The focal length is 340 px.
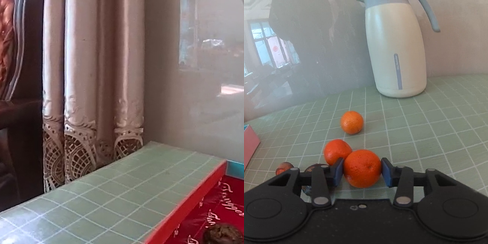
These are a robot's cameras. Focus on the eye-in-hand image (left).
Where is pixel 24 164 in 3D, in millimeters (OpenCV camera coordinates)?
(-226, 95, 763)

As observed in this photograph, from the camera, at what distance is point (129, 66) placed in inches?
26.75

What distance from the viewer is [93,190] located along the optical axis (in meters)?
0.447

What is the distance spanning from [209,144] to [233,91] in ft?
0.400

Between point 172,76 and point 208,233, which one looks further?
point 172,76

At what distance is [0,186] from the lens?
73.9 centimetres

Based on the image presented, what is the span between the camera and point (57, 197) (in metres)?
0.421

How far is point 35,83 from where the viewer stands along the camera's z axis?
77.9 cm

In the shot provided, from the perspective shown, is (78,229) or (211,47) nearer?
(78,229)

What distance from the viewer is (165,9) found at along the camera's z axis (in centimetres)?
69.5

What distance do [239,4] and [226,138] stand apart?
0.269 meters

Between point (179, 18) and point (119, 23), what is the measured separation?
4.86 inches

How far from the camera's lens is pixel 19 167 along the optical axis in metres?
0.762

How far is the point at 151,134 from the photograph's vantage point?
2.488ft

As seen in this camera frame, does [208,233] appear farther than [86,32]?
No

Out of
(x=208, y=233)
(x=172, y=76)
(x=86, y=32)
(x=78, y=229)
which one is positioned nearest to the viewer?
(x=208, y=233)

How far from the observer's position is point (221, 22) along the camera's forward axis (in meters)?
0.628

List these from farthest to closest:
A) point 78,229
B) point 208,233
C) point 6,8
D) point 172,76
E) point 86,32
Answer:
point 6,8
point 172,76
point 86,32
point 78,229
point 208,233

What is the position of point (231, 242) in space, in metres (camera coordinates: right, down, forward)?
(0.108, 0.114, 0.303)

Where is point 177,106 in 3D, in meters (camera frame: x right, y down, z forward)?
(0.116, -0.034, 0.712)

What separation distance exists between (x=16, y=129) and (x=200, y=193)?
0.508 meters

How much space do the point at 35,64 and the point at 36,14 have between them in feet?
0.402

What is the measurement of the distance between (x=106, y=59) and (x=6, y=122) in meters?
0.250
